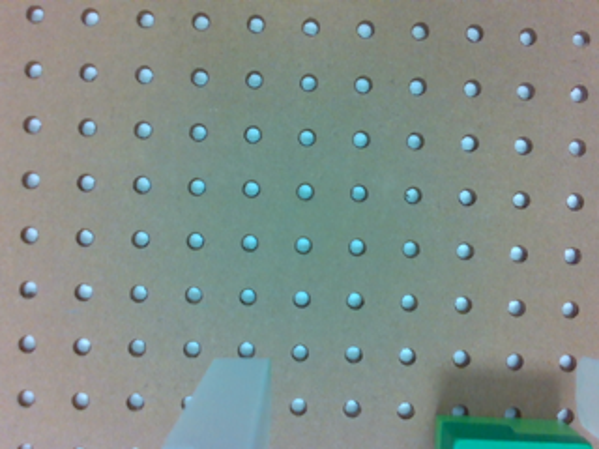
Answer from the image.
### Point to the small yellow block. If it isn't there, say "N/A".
N/A

### Depth of the spot at pixel 573,208 from the viewer? Report lengths in centimetres.
27cm

### What's the distance from my viewpoint to the green block? Report lengths in centimetres. If it isn't there, say "N/A".
25cm

